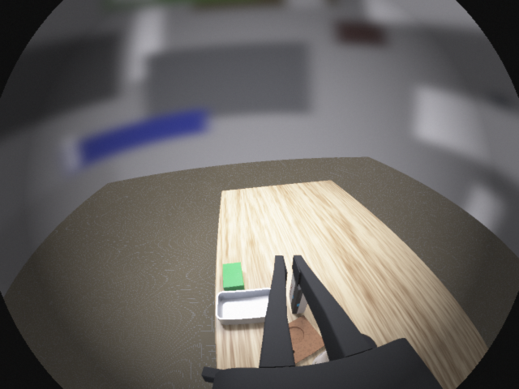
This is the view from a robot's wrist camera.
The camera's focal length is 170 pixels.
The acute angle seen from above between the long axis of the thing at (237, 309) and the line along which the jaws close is 8 deg.
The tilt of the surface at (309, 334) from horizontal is 0 deg.
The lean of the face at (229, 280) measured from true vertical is 90 deg.
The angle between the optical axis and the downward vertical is 63 deg.
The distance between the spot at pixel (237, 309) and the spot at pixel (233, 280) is 0.06 metres.
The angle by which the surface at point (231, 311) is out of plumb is 90 deg.
